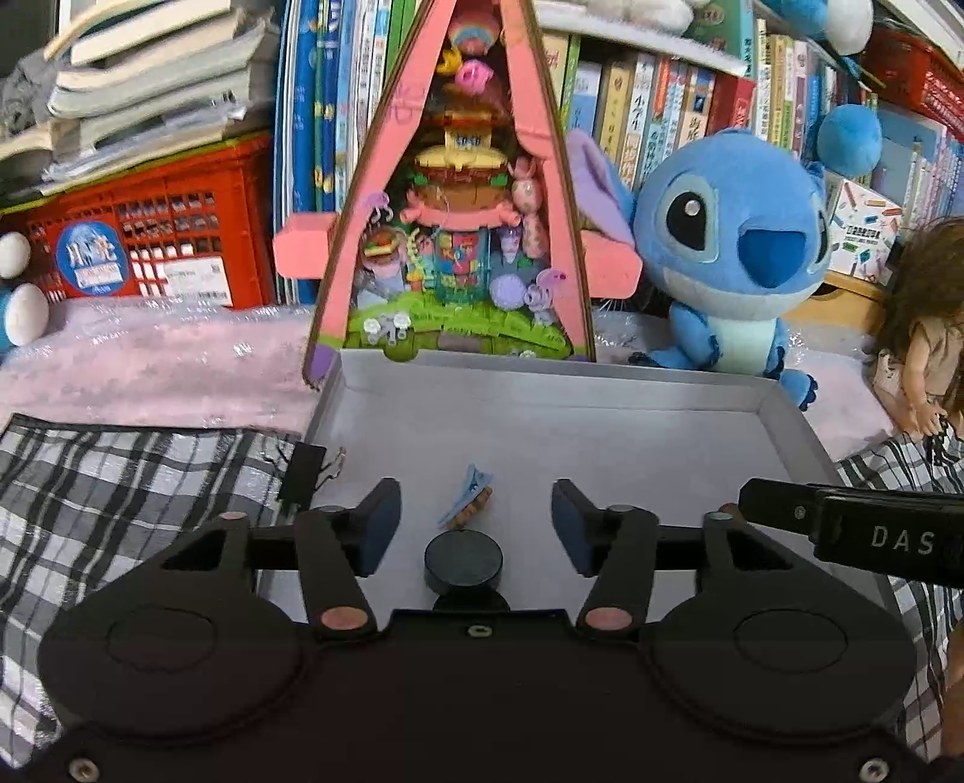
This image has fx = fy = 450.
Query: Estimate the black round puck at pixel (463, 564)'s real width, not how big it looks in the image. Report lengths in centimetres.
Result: 3.2 cm
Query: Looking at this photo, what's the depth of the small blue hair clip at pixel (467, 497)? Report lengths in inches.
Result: 8.2 in
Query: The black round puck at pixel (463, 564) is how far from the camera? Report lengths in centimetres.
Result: 17.4 cm
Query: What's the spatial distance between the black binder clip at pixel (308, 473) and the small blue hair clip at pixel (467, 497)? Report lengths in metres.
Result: 0.075 m
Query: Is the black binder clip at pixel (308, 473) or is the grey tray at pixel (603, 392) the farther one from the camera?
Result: the grey tray
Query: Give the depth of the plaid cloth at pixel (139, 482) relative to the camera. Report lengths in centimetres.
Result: 19.1 cm
